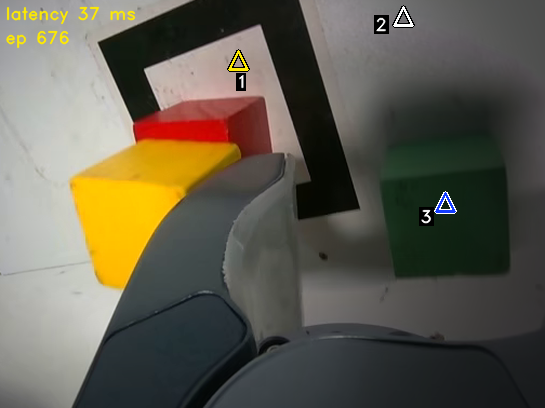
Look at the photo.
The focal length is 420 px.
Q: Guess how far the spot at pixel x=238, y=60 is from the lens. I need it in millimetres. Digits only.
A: 180
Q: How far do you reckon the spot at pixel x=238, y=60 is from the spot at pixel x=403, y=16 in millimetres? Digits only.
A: 69
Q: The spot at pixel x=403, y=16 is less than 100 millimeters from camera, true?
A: No
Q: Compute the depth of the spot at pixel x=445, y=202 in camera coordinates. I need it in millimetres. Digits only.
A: 136
